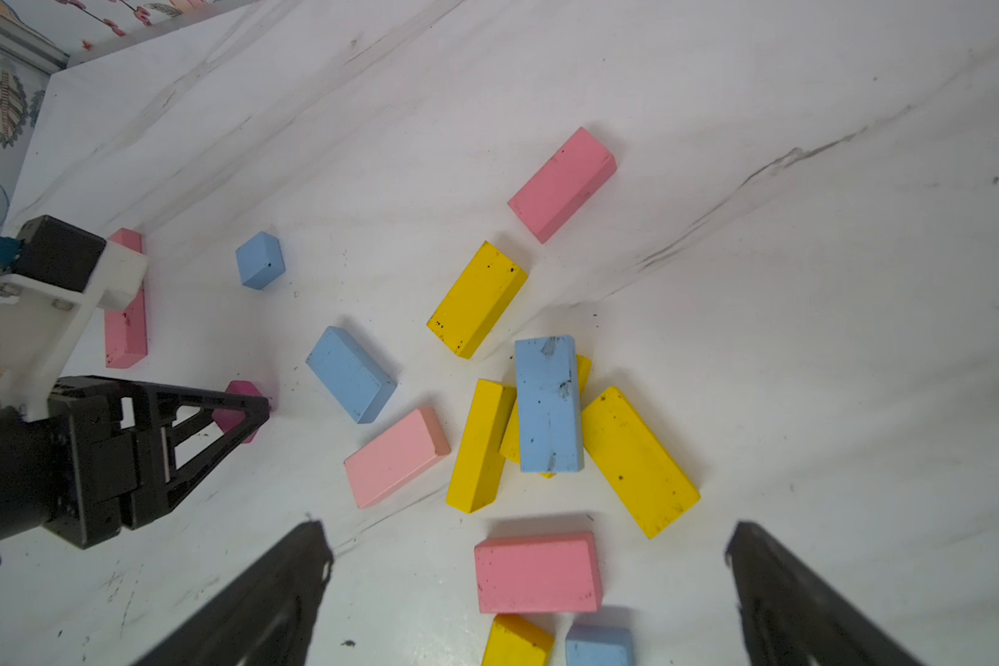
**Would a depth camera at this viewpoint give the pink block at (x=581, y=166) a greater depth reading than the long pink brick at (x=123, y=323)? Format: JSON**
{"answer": "no"}

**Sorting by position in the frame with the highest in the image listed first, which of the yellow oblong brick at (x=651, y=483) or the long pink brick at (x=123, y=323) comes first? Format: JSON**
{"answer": "the long pink brick"}

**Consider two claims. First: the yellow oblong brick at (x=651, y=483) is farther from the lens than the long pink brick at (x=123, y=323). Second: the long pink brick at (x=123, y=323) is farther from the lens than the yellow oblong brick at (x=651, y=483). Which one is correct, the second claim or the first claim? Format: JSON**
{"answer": "the second claim"}

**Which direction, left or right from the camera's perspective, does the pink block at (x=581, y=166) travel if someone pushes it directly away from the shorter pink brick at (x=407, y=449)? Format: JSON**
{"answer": "right"}

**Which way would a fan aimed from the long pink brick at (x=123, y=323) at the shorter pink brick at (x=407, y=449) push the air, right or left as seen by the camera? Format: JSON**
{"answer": "right"}

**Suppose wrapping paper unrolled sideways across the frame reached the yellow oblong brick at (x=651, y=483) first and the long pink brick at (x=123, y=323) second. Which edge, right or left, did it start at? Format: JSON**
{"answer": "right"}

